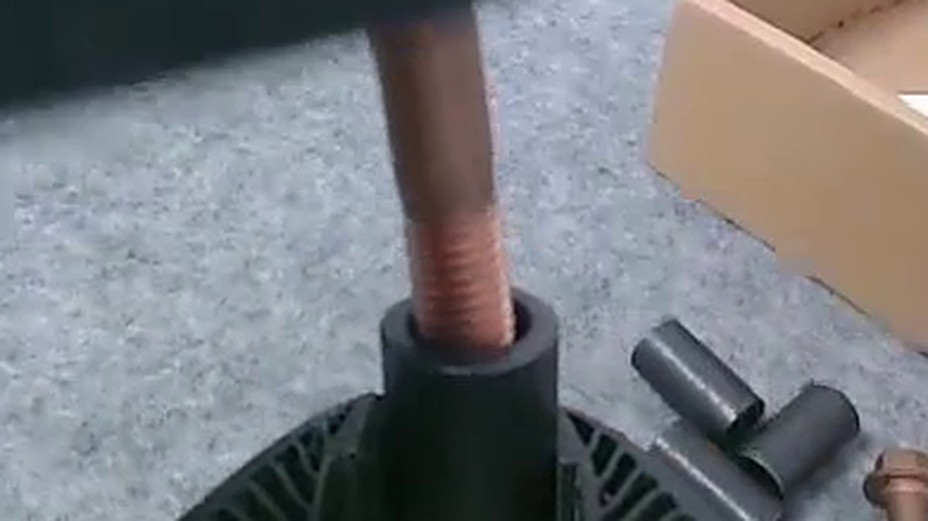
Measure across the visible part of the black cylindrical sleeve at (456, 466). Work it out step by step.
Physical span ≈ 2.0 cm
Edges: (386, 466), (557, 466)
Span in the image = 557 - 386 = 171 px
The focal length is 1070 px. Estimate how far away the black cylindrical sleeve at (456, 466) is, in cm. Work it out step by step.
Depth = focal length · physical span / span in the image = 1070 · 2.0 / 171 = 12.5 cm
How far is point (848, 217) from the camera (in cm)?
30.8
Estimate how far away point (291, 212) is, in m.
0.332
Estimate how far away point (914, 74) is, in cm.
40.7
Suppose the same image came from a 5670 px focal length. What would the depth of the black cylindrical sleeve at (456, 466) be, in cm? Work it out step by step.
Depth = focal length · physical span / span in the image = 5670 · 2.0 / 171 = 66.3 cm
